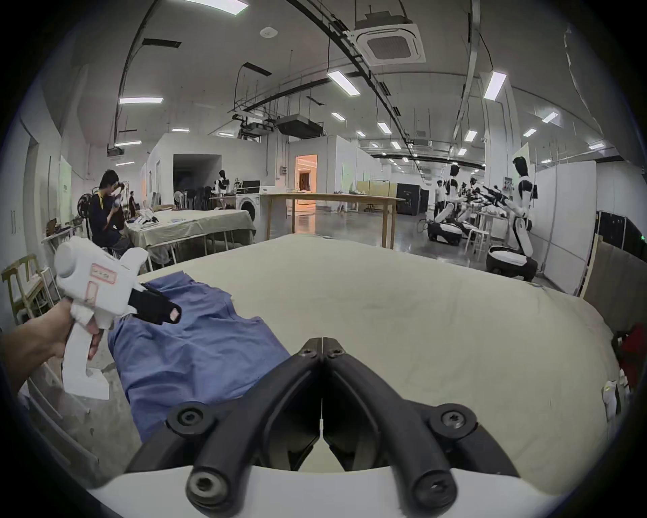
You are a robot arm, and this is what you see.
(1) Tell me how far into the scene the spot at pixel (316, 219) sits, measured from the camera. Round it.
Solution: about 562 cm
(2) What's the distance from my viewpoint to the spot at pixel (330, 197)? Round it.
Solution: about 193 cm
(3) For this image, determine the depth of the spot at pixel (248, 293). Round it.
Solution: about 52 cm
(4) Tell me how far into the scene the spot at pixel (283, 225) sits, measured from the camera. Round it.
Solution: about 292 cm
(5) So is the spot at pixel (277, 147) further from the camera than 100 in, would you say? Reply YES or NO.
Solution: YES
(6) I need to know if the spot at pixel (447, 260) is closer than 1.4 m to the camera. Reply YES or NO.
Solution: NO
